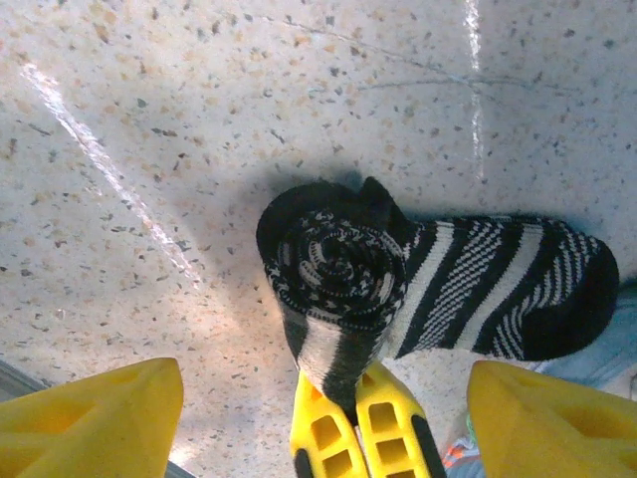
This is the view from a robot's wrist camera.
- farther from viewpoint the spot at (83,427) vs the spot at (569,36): The spot at (569,36)
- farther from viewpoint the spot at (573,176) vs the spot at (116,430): The spot at (573,176)
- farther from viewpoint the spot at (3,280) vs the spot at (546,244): The spot at (546,244)
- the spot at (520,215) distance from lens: 0.18 metres
